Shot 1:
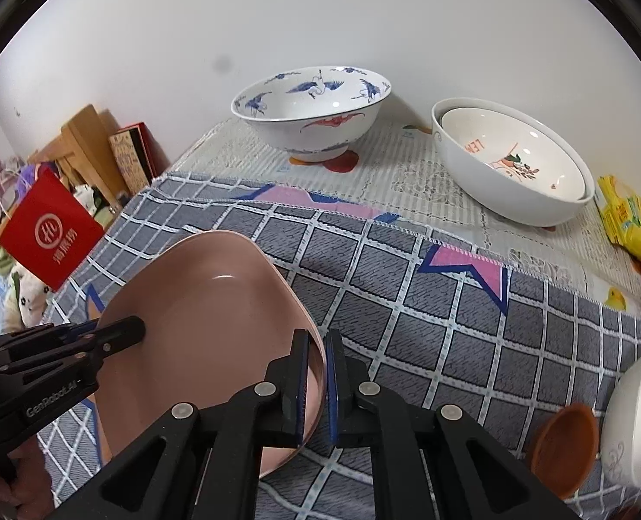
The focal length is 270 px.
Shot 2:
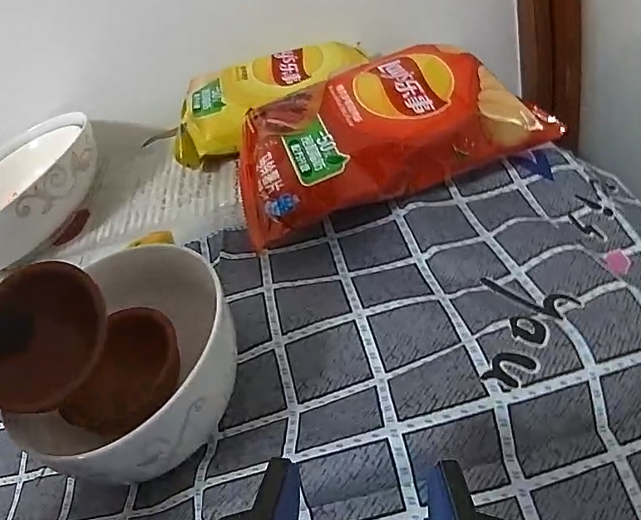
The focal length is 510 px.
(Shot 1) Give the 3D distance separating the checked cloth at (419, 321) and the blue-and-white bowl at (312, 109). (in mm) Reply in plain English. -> Best guess: 306 mm.
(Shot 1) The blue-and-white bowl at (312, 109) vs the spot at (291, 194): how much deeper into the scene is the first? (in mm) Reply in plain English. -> It's 78 mm farther away.
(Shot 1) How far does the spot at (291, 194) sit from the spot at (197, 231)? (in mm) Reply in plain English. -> Roughly 96 mm in a straight line.
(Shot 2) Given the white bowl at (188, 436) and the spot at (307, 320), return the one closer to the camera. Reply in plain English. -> I'd say the white bowl at (188, 436).
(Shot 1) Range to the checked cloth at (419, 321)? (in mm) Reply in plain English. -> 175 mm from the camera.
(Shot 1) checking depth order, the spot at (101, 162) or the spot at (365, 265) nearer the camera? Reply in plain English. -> That's the spot at (365, 265).
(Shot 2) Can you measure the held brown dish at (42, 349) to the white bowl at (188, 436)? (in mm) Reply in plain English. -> It's about 79 mm.
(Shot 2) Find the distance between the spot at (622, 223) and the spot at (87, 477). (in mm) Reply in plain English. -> Just about 306 mm.
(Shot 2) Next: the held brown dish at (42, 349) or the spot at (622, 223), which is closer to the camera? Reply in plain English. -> Looks like the held brown dish at (42, 349).
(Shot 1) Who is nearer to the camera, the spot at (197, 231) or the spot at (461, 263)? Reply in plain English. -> That would be the spot at (461, 263).
